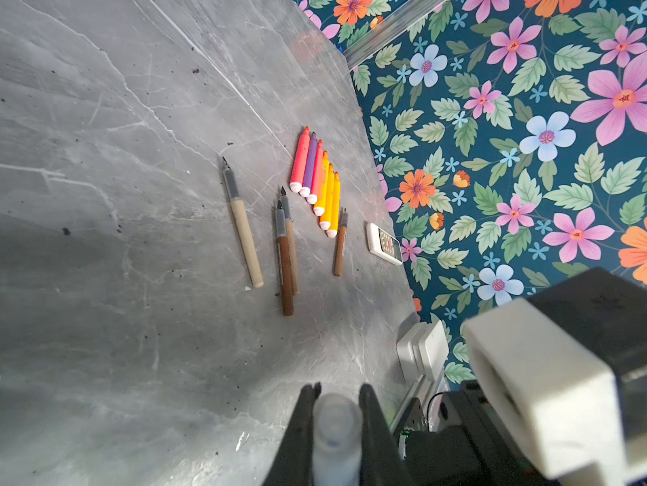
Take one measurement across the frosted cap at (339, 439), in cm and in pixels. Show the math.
Physical size ≈ 1.2 cm
Edge pixels: (313, 439), (361, 440)
Size in the image = √((361 − 313)² + (440 − 439)²) = 48 px
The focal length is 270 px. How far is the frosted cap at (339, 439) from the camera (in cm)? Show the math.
Distance from the camera = focal length × physical size / size in the image = 270 × 1.2 / 48 = 6.8 cm
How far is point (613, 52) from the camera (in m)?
0.486
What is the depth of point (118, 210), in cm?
18.4
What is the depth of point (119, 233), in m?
0.181
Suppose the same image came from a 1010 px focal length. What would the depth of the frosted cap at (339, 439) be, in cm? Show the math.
Distance from the camera = focal length × physical size / size in the image = 1010 × 1.2 / 48 = 25.2 cm
